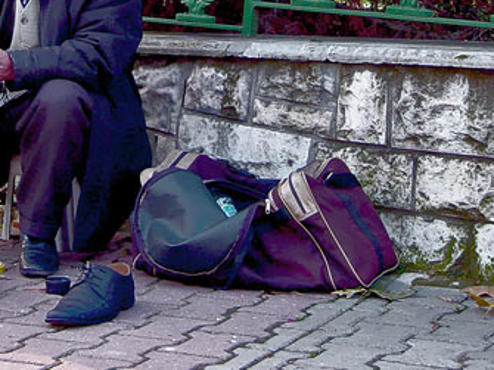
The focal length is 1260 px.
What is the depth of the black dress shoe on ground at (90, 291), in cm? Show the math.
Edges: (57, 302), (135, 301)
Physical span ≈ 24.7 cm
Apparent span = √((135 - 57)² + (302 - 301)²) = 78 px
Depth = focal length · physical span / apparent span = 1260 · 24.7 / 78 = 399.0 cm
